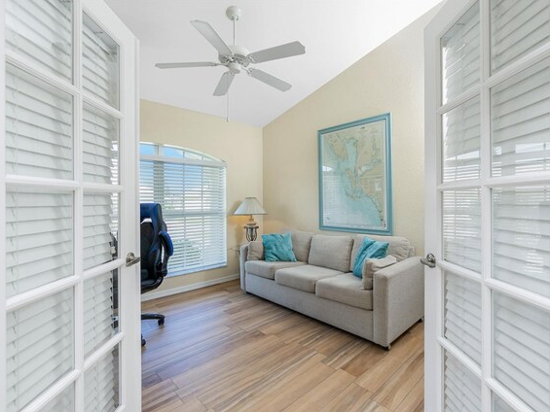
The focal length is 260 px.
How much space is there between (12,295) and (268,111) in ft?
12.8

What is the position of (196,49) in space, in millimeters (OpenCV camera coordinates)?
(-780, -1567, 2639)

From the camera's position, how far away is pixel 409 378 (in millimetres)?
1790

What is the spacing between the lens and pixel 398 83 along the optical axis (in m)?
3.01

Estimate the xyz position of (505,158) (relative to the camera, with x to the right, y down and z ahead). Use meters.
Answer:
(0.72, -0.15, 0.80)

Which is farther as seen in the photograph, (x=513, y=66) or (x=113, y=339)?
(x=113, y=339)

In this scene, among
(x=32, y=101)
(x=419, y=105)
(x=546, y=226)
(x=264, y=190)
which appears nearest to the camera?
(x=546, y=226)

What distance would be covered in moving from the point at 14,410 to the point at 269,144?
420 centimetres

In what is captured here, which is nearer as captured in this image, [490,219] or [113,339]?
[490,219]

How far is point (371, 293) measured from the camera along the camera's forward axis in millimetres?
2239

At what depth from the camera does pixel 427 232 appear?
3.90ft

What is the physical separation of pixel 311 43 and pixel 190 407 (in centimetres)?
339

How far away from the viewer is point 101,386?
43.7 inches

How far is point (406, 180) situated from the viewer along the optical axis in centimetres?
296

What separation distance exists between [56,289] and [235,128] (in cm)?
375

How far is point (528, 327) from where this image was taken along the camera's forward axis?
73cm

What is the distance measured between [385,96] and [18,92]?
10.8 ft

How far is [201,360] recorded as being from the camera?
2089mm

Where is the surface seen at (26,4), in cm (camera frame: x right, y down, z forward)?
(-73, -60, 80)

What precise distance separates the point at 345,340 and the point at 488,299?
5.75ft

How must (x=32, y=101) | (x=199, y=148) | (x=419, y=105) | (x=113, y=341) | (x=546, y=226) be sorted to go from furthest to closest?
1. (x=199, y=148)
2. (x=419, y=105)
3. (x=113, y=341)
4. (x=32, y=101)
5. (x=546, y=226)

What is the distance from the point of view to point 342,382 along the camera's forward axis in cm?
178

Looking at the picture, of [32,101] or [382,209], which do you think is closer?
[32,101]
